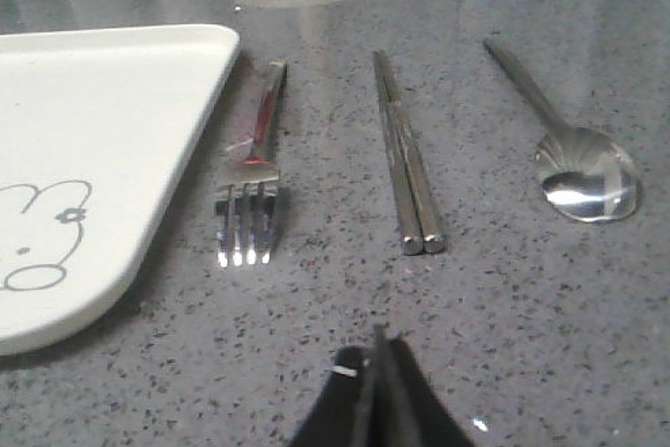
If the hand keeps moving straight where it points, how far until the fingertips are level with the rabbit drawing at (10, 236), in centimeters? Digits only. 13.3
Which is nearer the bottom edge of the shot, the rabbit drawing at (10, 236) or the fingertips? the fingertips
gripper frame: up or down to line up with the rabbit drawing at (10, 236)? down
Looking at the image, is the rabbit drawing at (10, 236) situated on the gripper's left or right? left
